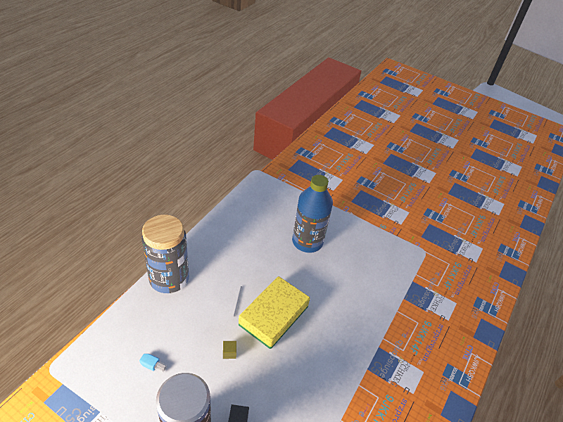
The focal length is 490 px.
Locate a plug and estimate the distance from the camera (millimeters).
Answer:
[152, 363], 739 millimeters

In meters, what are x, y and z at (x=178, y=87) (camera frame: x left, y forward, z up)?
(0.553, 2.613, 0.663)

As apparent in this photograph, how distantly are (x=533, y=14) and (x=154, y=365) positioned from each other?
1.806 meters

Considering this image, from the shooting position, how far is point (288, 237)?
3.144 feet

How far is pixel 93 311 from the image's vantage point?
1.637m

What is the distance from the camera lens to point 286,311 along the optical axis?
2.645ft

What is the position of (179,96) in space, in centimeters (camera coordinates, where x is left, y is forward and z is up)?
(53.7, 255.4, 60.0)

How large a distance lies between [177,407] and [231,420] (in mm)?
118

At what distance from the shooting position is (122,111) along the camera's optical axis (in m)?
2.421

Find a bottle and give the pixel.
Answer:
[312,216]

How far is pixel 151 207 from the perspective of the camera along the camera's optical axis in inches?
78.31

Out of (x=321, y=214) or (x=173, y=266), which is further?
(x=321, y=214)

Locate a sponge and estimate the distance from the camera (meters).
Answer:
[274, 311], 0.804 meters

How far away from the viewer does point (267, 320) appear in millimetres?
792

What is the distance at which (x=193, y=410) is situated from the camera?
590 mm

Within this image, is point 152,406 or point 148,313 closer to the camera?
point 152,406

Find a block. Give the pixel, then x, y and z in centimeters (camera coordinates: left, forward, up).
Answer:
(229, 349), at (8.1, 75.9, -21.6)

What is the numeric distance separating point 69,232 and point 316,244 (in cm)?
128.6

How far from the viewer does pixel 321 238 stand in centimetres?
91.7

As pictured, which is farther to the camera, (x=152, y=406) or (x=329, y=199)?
(x=329, y=199)

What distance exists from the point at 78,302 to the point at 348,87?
5.213 ft
